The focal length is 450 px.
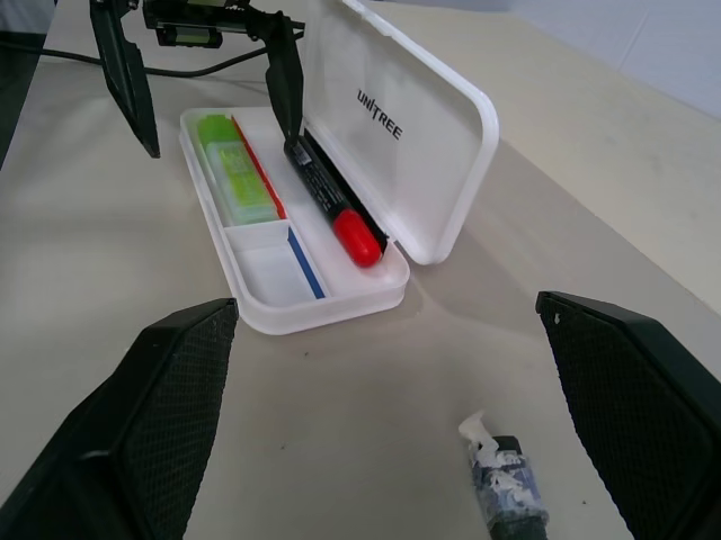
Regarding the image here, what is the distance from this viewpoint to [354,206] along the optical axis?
240 millimetres

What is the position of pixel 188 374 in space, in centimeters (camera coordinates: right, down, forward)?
(-2.7, 1.7, 7.3)

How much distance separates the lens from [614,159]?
0.458m

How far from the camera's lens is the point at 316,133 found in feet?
0.949

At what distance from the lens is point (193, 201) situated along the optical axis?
0.255m

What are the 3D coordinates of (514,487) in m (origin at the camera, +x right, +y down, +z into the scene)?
(0.055, 0.075, 0.151)

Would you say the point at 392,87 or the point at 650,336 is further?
the point at 392,87

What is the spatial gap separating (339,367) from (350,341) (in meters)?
0.015

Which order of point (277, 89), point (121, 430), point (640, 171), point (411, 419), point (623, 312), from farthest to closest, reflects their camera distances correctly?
1. point (640, 171)
2. point (277, 89)
3. point (411, 419)
4. point (623, 312)
5. point (121, 430)

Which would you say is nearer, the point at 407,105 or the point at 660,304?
the point at 407,105

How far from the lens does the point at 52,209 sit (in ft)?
0.770

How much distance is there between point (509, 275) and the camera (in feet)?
0.859

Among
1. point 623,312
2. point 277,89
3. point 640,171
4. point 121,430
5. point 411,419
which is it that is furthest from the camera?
point 640,171

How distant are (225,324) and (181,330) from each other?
0.067ft

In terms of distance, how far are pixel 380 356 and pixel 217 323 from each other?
119 millimetres

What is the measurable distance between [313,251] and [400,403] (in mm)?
92

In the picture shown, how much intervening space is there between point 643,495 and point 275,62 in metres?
0.264

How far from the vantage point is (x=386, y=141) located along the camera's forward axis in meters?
0.226

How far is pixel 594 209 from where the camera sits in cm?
37.6

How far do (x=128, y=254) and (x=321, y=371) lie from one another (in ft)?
0.375

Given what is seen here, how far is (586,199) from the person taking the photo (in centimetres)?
38.7

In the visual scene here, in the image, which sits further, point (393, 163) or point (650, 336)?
point (393, 163)

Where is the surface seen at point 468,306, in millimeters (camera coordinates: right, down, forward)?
(60, 19, 232)
